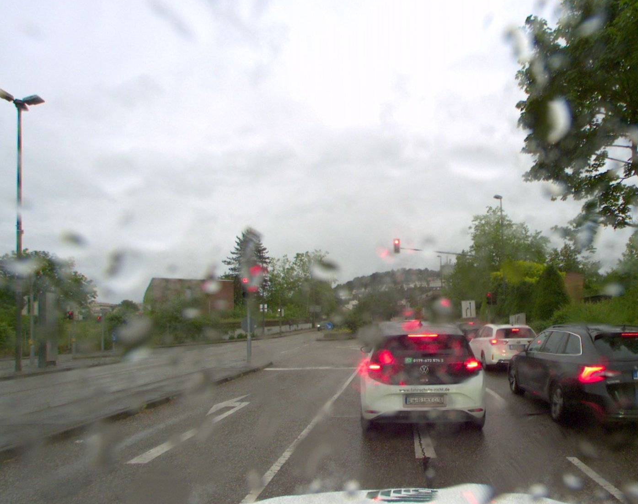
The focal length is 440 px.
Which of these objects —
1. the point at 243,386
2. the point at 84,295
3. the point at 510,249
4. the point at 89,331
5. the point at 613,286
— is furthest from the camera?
the point at 84,295

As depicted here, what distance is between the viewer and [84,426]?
679 cm

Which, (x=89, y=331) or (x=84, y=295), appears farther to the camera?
(x=84, y=295)

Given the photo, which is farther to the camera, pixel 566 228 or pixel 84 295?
pixel 84 295

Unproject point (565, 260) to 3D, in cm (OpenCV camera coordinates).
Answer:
(4254, 105, 7101)

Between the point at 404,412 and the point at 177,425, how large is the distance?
3802 mm

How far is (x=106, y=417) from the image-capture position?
741 cm

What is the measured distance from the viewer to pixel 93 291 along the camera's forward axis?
7869 centimetres

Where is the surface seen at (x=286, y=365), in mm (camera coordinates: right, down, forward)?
(-1079, 4088, 16072)

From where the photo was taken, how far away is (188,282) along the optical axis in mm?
81507

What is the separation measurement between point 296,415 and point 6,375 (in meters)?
13.4

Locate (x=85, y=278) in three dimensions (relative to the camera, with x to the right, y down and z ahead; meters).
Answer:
(-36.87, 5.01, 80.15)

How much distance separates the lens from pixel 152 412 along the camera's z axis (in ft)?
26.6

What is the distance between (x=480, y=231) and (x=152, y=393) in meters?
52.3

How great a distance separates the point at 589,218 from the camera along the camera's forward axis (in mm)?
14297

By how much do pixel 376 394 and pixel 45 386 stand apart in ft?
36.6

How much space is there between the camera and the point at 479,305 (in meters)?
39.9

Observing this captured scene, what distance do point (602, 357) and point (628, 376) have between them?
0.38 metres

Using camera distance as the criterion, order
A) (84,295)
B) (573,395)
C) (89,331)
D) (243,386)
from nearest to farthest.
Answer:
(573,395), (243,386), (89,331), (84,295)

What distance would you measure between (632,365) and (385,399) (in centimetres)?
312

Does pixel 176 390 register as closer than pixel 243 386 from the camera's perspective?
Yes

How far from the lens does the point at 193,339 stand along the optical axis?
43368 mm

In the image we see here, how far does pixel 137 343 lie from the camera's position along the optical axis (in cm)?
4070
